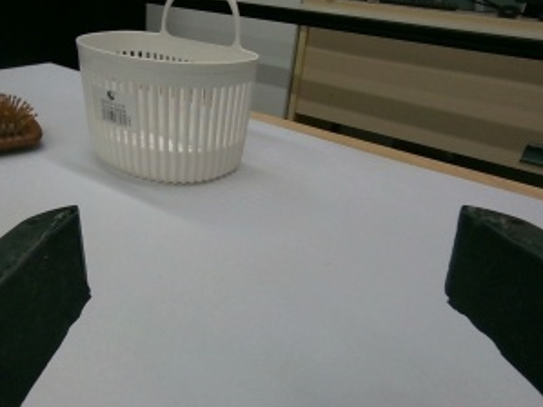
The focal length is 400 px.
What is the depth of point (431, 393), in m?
0.177
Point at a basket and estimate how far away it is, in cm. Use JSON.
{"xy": [167, 82], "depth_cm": 28.6}
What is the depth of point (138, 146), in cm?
31.6
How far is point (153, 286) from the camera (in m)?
0.224
